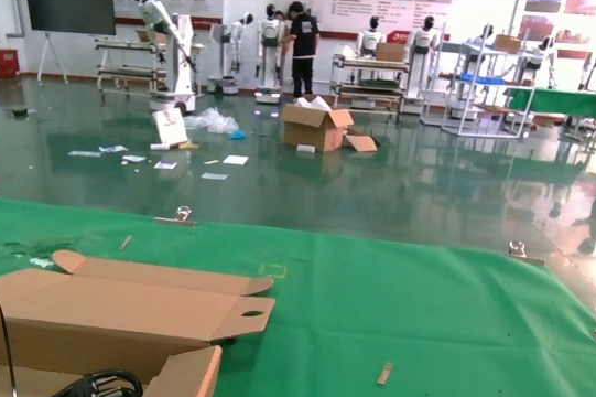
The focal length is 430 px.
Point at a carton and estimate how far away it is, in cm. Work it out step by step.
Pixel: (310, 126)
Endpoints: (284, 126), (343, 131)
Apparent span = sqrt((343 - 284)**2 + (131 - 126)**2) = 59 px
True span ~ 57.1 cm
Depth = focal length * true span / apparent span = 430 * 57.1 / 59 = 416.2 cm
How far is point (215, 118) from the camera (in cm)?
464.0
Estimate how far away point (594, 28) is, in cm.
488.0
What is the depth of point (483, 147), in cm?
451.3
